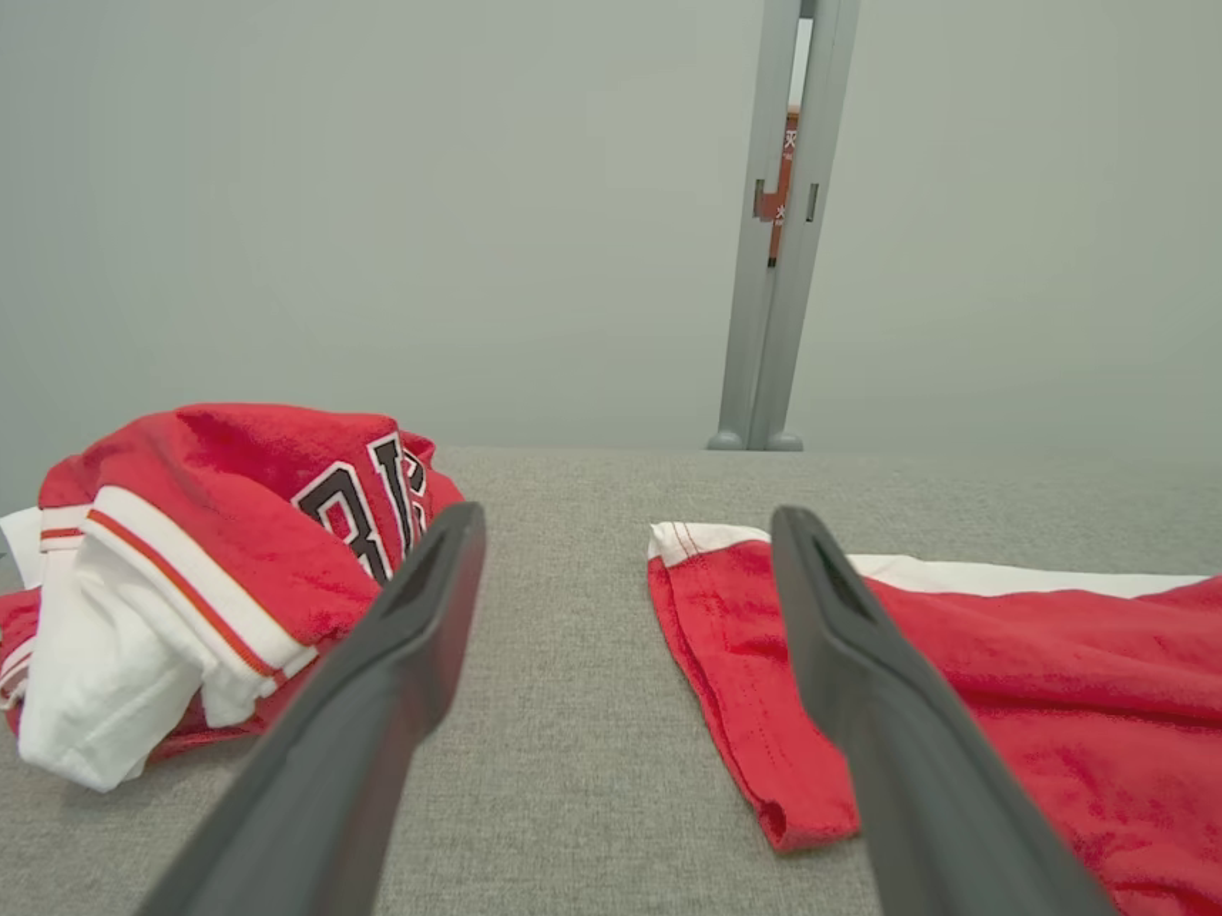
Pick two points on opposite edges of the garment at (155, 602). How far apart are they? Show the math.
Real span ≈ 13.5 cm
Edges: (25, 760), (315, 412)
Span in pixels = √((315 - 25)² + (760 - 412)²) = 453 px
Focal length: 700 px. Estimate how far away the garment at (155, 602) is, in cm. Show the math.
Distance from the camera = focal length × real span / span in pixels = 700 × 13.5 / 453 = 20.9 cm
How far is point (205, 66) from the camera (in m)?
0.58
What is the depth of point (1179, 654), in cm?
24.4
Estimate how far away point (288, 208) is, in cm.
64.3
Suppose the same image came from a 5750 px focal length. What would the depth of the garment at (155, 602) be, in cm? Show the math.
Distance from the camera = focal length × real span / span in pixels = 5750 × 13.5 / 453 = 171.4 cm
